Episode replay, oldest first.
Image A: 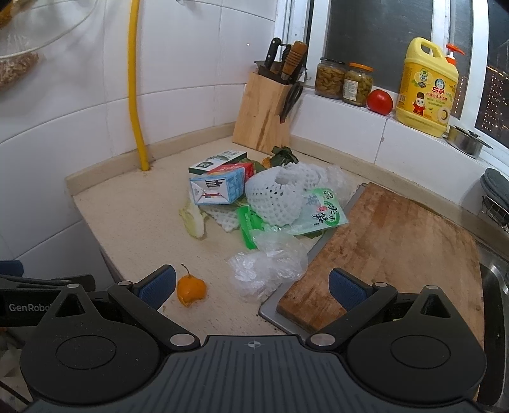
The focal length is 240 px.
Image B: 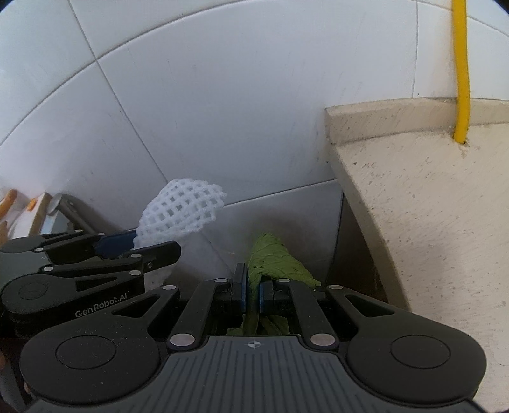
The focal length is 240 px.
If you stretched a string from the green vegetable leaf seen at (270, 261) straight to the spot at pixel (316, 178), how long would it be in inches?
8.0

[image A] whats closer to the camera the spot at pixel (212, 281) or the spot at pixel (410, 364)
spot at pixel (410, 364)

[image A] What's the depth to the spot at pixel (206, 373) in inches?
1.7

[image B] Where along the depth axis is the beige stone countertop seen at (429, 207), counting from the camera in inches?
6.9

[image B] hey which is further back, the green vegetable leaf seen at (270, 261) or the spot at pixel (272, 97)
spot at pixel (272, 97)

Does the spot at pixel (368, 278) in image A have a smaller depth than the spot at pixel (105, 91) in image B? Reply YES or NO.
NO.

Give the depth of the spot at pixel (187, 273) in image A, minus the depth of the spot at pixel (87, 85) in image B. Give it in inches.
4.6

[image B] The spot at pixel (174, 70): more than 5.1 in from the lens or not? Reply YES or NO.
YES.

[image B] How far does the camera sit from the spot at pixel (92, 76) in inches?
6.3

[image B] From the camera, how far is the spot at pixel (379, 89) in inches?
8.2

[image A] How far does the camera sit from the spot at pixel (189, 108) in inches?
22.3

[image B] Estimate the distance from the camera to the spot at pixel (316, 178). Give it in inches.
12.2

